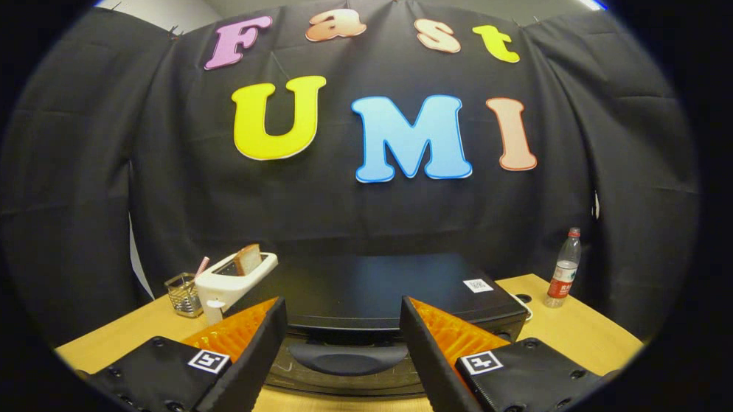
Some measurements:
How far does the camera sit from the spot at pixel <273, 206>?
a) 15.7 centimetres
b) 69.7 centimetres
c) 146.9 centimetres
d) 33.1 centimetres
b)
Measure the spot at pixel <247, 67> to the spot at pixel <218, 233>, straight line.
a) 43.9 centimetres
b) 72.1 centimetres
b)
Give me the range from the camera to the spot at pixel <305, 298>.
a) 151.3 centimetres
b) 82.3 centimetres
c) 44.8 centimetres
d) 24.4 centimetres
d)
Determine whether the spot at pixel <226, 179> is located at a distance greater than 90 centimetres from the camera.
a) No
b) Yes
a)
